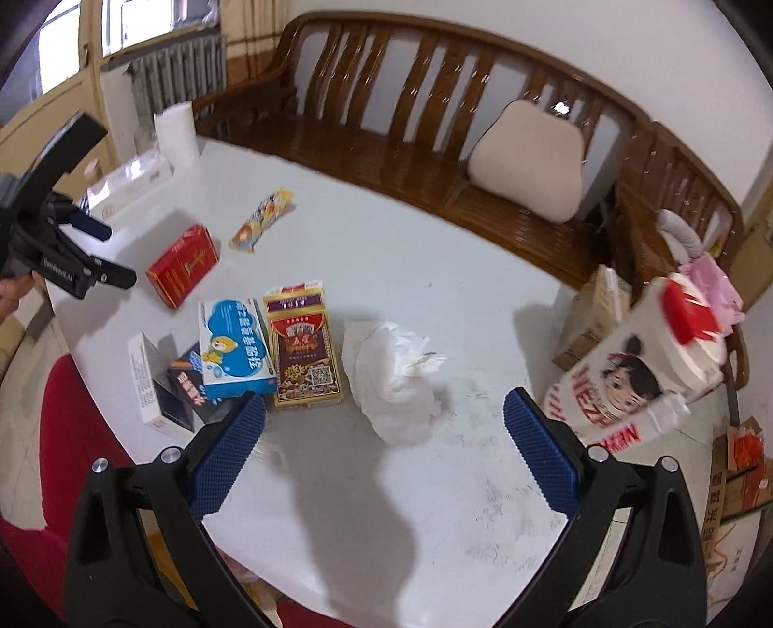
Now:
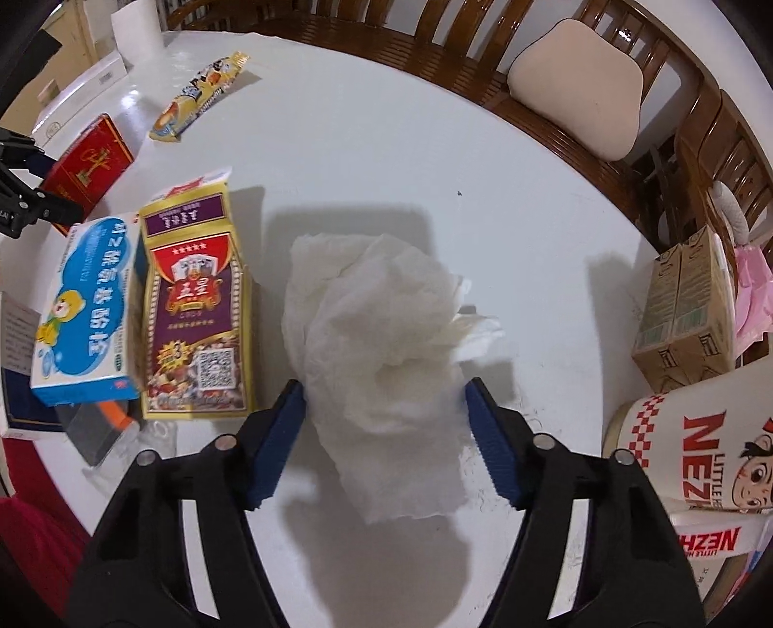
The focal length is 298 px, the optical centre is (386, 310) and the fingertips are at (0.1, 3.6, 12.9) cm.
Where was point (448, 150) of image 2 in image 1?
[422, 259]
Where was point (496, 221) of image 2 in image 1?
[452, 298]
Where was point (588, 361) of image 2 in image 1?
[517, 366]
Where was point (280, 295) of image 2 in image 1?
[343, 344]
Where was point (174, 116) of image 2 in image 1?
[250, 234]
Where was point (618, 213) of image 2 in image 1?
[540, 275]
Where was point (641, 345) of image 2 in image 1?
[557, 353]
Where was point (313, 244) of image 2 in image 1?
[354, 322]
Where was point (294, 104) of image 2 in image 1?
[326, 231]
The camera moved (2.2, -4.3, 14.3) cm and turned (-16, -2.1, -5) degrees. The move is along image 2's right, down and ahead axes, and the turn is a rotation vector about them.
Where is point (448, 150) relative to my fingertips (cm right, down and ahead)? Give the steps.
Match in image 1: (422, 259)
Lens distortion: too large to triangulate
Depth by eye ≈ 19.1 cm
Right of the camera ≈ 4.5 cm
Down from the camera ≈ -11.6 cm
Offset = (right, down, depth) − fingertips = (4.5, -11.6, 19.1) − (0.1, 3.6, 12.9) = (4.4, -15.2, 6.2) cm
Would closing now pinch that exact spot? no
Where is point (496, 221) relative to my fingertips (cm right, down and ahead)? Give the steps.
Match in image 1: (452, 298)
Lens distortion: too large to triangulate
Depth by eye ≈ 17.5 cm
Right of the camera ≈ 7.0 cm
Down from the camera ≈ -5.7 cm
Offset = (right, down, depth) − fingertips = (7.0, -5.7, 17.5) − (0.1, 3.6, 12.9) = (6.9, -9.3, 4.6) cm
Would closing now pinch that exact spot? no
